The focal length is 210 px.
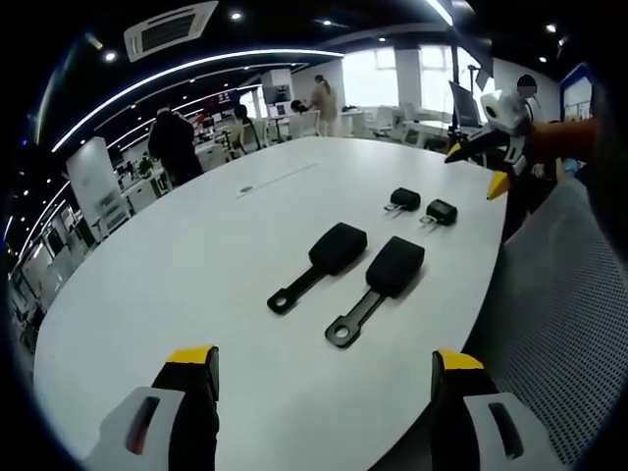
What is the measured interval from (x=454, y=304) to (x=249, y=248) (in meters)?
0.316

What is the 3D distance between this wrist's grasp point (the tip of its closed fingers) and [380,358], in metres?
0.096

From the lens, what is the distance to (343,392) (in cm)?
16.1

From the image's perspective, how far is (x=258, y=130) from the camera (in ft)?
9.142

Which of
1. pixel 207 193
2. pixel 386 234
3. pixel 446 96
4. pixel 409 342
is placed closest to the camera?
pixel 409 342

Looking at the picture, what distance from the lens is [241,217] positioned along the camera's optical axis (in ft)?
1.388

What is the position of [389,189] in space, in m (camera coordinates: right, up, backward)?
(0.146, 0.138, -0.443)

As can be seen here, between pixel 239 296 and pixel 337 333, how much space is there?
0.140m

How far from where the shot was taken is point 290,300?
243 millimetres

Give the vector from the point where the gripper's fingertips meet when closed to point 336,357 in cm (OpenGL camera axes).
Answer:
(0.8, -4.7, -7.3)

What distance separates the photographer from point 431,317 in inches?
8.09

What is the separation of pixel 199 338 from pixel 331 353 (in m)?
0.166

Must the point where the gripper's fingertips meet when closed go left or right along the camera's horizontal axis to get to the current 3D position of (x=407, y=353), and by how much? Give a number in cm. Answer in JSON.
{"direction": "right", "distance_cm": 8.0}

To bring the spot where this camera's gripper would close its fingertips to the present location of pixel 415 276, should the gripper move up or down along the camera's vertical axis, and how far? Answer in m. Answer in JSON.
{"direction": "up", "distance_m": 0.026}

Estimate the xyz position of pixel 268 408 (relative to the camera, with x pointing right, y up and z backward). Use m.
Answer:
(-0.053, -0.149, -0.152)

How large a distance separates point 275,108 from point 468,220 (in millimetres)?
4834

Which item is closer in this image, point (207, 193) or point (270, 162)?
point (207, 193)

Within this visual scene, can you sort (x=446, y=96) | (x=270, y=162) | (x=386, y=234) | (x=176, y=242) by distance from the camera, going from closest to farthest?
1. (x=386, y=234)
2. (x=176, y=242)
3. (x=270, y=162)
4. (x=446, y=96)

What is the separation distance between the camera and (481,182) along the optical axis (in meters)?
0.469

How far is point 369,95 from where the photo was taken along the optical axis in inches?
142.14

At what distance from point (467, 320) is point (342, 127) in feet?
14.043

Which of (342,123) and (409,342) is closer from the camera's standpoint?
(409,342)

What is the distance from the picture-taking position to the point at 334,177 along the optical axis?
20.70 inches

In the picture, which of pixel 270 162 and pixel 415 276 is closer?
pixel 415 276

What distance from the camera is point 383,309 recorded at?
0.224m

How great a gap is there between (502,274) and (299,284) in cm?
29.8

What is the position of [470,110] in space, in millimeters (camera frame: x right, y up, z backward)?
(842, 813, -778)
